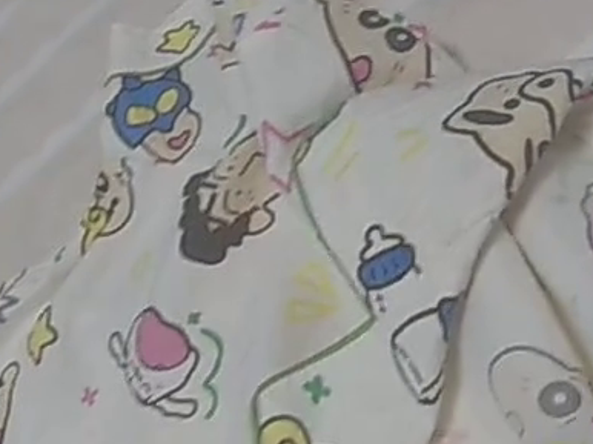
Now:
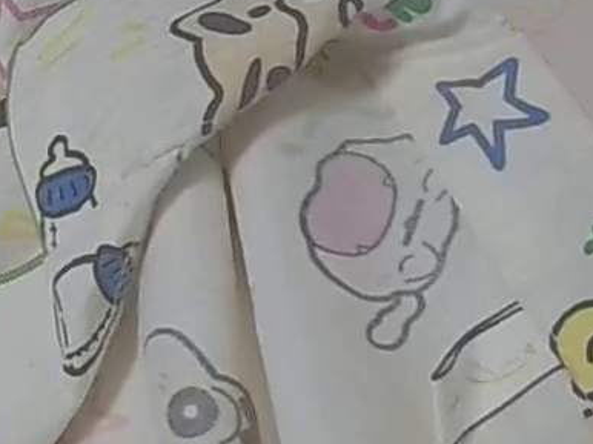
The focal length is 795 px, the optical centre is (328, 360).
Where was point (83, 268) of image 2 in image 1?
[426, 320]
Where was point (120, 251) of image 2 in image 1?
[454, 301]
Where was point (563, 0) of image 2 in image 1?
out of view
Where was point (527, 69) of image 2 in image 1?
out of view
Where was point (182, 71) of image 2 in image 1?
[472, 158]
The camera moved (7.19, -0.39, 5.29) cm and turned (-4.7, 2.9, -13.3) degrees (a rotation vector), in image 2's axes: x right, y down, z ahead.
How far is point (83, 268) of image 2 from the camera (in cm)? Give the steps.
In image 1: (426, 320)
Lens distortion: too large to triangulate
Depth ≈ 16.4 cm
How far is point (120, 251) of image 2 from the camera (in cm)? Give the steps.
In image 1: (454, 301)
Lens distortion: small
Corrected for the turn = (454, 301) rotated by (4.7, -2.9, 13.3) degrees = (432, 262)
Disparity in x = 432 - 120 = 312 px
Pixels from centre = 432 - 328 = 104 px
Depth = (focal length * move right - pixels from centre * move ahead) / disparity = (795 * 7.19 - 104 * 5.29) / 312 = (5716.05 - 550.16) / 312 = 5165.89 / 312 = 16.6 cm
